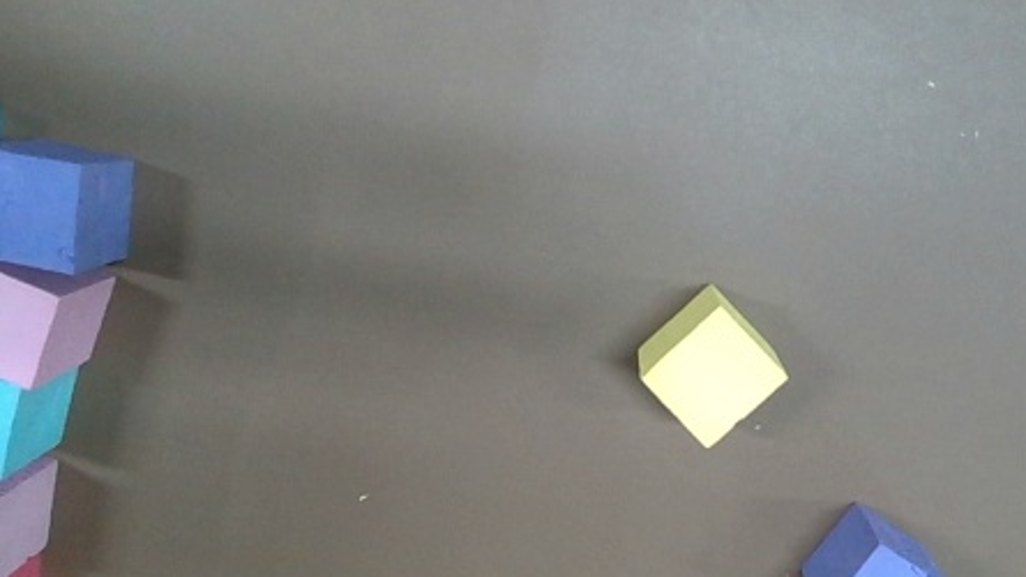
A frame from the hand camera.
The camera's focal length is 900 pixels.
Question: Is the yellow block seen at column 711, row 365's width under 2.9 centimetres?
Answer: no

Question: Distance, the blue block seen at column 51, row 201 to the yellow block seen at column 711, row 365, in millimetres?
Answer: approx. 370 millimetres

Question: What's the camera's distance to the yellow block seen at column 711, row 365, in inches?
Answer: approx. 19.8 inches

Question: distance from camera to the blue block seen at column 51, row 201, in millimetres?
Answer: approx. 478 millimetres

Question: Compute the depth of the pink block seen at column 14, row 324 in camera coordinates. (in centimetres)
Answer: approx. 49.1 centimetres

